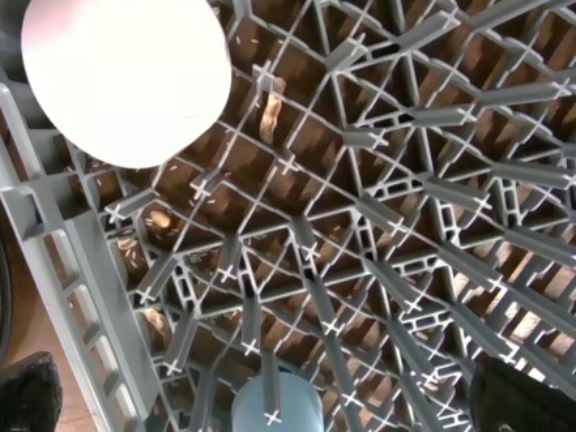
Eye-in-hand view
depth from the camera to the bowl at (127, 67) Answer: 0.209 m
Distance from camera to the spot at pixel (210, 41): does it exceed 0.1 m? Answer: Yes
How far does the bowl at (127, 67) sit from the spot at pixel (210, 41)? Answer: 0.061 m
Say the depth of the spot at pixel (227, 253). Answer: 0.305 m
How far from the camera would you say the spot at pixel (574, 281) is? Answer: 0.362 m
